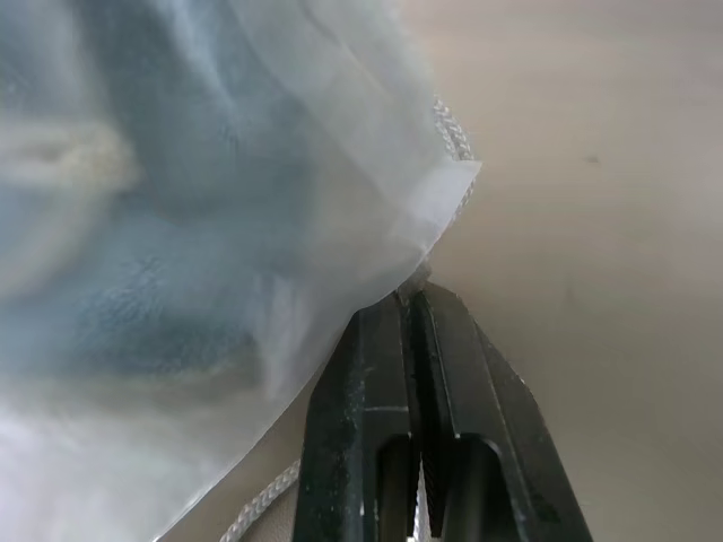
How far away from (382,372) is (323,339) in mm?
17

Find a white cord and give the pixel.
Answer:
[454,129]

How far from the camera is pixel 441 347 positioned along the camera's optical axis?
6.6 centimetres

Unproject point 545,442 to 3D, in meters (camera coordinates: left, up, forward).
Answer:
(-0.023, -0.022, 0.057)

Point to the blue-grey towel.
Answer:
(137,260)

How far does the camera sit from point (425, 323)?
2.77 inches

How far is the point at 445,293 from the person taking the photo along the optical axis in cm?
7.7

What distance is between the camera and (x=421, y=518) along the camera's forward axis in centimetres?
6.8

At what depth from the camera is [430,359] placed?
0.065 m

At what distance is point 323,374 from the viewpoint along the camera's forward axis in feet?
0.220

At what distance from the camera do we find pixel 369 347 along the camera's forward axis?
69mm

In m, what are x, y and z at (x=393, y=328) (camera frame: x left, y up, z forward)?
(-0.005, -0.009, 0.073)

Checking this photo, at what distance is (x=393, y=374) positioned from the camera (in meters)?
0.065
